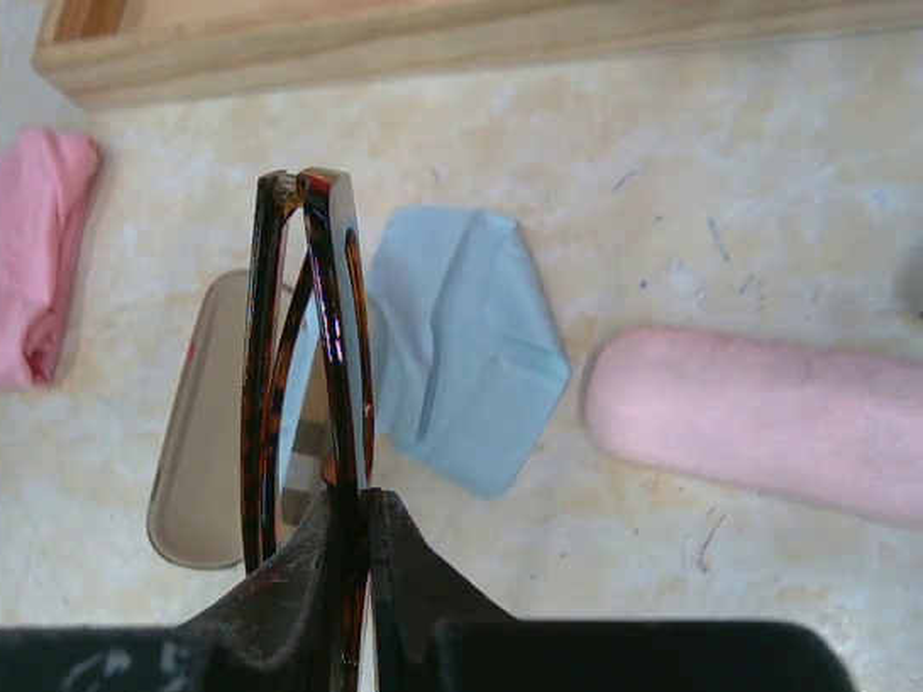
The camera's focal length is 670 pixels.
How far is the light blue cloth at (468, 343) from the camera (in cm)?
36.5
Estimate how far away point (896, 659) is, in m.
0.254
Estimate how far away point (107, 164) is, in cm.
47.5
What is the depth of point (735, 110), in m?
0.322
